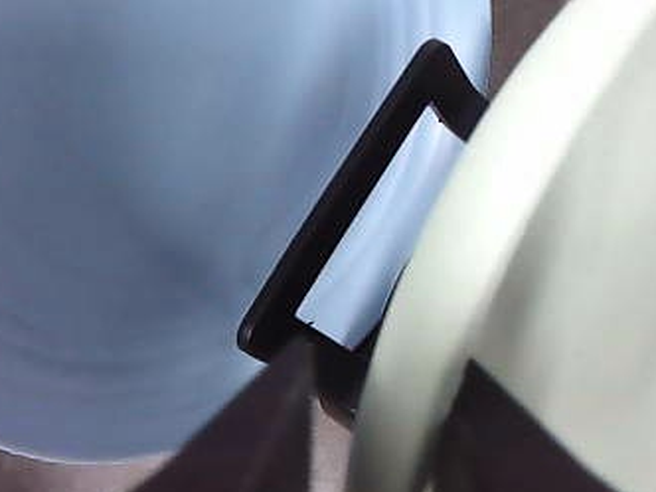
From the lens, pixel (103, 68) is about 9.2 inches away.
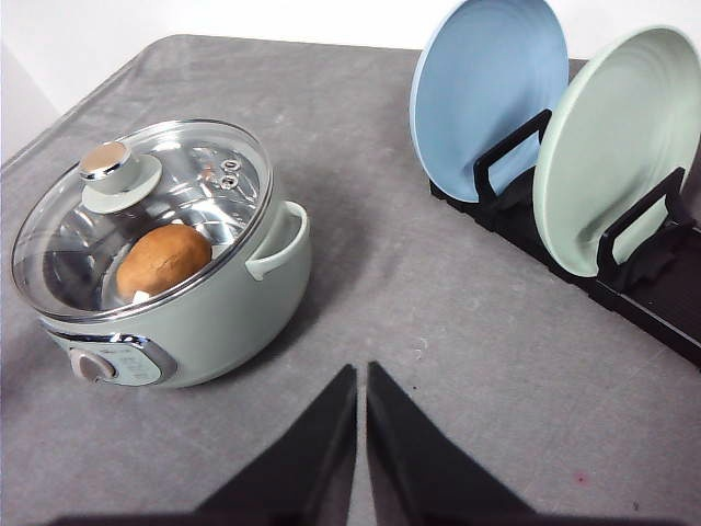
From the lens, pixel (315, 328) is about 19.4 inches away.
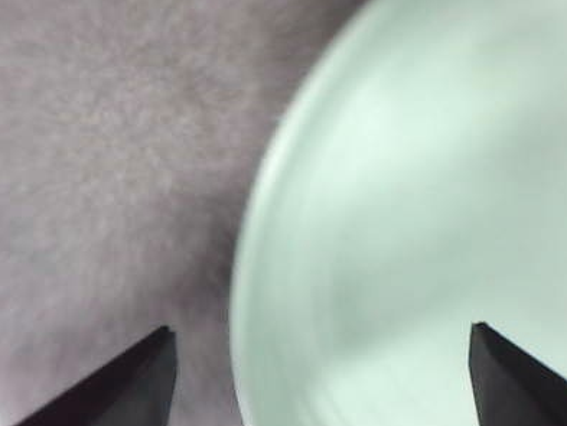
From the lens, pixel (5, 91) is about 5.7 inches away.
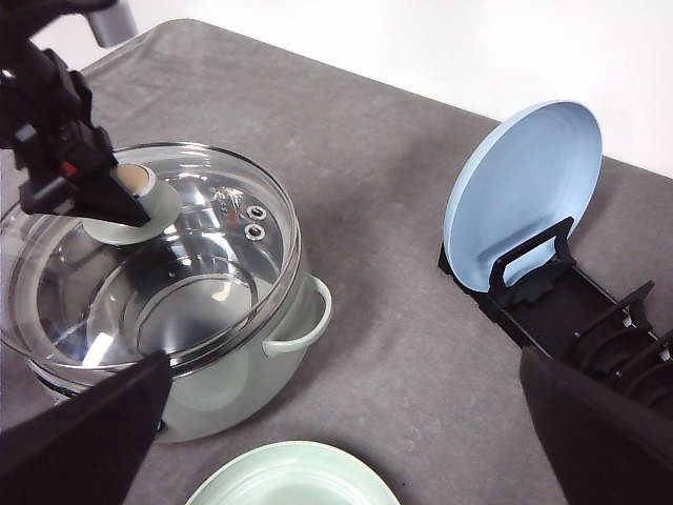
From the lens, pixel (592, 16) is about 22.1 inches away.
